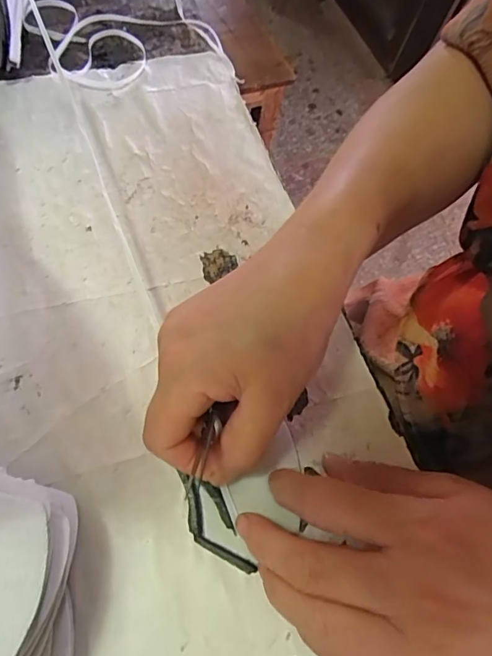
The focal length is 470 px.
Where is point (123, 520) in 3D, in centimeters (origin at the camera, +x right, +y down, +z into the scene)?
(-6.5, 10.1, 24.0)

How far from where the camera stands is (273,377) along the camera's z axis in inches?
8.46

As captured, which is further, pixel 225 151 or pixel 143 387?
pixel 225 151

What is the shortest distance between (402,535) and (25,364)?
21.4cm

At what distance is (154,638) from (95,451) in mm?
95

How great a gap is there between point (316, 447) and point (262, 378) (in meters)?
0.08

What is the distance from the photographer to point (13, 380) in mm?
263

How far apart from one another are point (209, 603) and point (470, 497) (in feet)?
0.43

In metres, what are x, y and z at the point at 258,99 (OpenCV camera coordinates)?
(0.015, -0.391, 0.828)

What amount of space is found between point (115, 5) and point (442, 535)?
503mm

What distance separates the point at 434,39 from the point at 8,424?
65.05 inches

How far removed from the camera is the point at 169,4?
452 mm

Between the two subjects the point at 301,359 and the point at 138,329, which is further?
the point at 138,329

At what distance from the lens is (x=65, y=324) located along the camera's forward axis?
284 mm

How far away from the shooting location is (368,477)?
24.7cm

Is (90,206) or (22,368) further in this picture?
(90,206)

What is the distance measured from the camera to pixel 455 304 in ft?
1.26

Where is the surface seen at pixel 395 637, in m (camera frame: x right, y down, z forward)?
(0.057, 0.121, 0.194)

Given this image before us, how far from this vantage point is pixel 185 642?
0.728ft

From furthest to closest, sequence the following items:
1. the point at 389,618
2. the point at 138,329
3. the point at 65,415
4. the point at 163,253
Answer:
the point at 163,253 > the point at 138,329 > the point at 65,415 > the point at 389,618

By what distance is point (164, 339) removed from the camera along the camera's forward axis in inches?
8.92

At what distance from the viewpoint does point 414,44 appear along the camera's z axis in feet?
5.14

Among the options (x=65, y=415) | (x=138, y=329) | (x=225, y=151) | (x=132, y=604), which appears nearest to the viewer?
(x=132, y=604)
